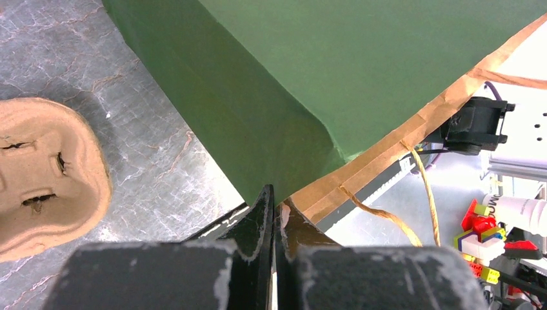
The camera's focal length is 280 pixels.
(1) Work out how far the bag at (322, 77) is from the camera's viewpoint. I need it in inches. A rough figure will do. Just the number.
Solution: 4
(2) Give the depth of the point at (91, 200) relative to the camera. I need it in inches. A rough figure will do. Just the number.
Solution: 9
(3) how far apart the point at (307, 223) and the point at (22, 121)
I need it in inches. A rough figure will do. Just the number.
Solution: 8
(4) Estimate the distance between the camera and the point at (22, 121). I need it in inches. A rough figure will do. Just the number.
Solution: 7
(5) What is the distance between the camera and the point at (47, 132)? I need it in inches. A rough figure will do. Just the number.
Solution: 9
